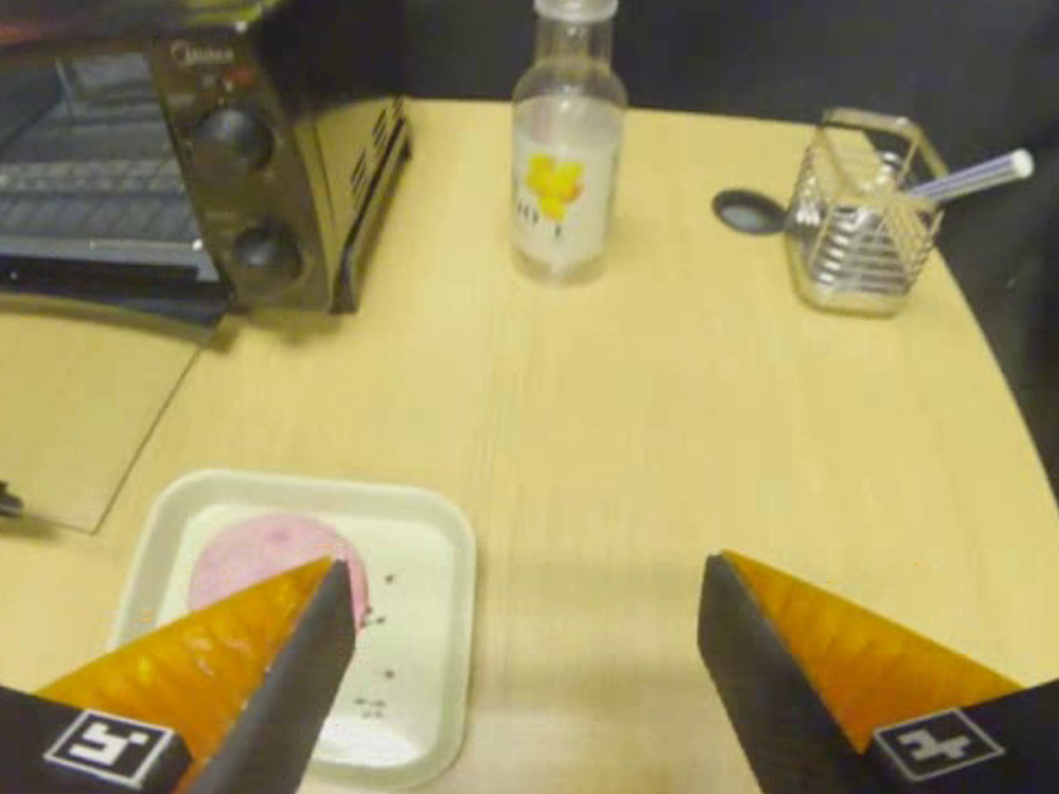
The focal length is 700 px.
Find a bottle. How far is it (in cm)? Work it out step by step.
Position in the image: (566, 121)
Edges: (511, 123), (623, 123)
Size in pixels = 623 - 511 = 112 px
Actual size ~ 6.3 cm
Depth = focal length * actual size / size in pixels = 700 * 6.3 / 112 = 39.4 cm
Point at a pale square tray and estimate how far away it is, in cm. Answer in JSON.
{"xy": [424, 637], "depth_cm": 26.7}
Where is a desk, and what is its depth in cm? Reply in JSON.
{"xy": [643, 417], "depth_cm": 38.1}
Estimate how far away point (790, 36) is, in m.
0.64
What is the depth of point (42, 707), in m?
0.06
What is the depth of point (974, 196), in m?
0.74
